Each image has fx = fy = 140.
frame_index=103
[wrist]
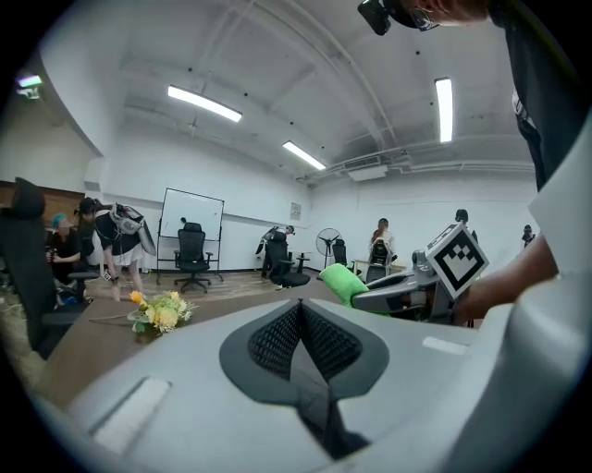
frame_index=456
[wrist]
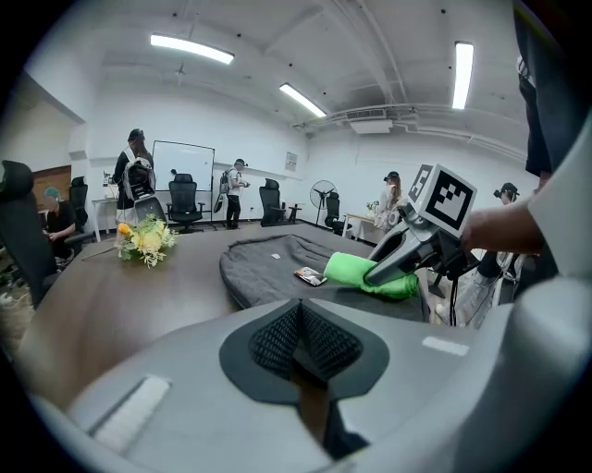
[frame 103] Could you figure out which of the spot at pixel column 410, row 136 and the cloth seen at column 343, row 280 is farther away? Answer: The spot at pixel column 410, row 136.
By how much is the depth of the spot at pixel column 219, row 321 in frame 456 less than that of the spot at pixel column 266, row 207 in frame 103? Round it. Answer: 3.5 m.
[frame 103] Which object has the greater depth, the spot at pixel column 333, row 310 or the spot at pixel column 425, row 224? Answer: The spot at pixel column 425, row 224.
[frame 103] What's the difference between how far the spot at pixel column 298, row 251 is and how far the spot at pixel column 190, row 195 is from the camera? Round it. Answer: 1.6 m.
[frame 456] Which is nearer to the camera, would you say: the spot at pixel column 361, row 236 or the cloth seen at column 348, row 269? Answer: The cloth seen at column 348, row 269.
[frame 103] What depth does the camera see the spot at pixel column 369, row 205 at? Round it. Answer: 3.4 m.
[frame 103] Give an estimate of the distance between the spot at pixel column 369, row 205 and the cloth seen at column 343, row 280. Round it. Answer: 3.8 m.
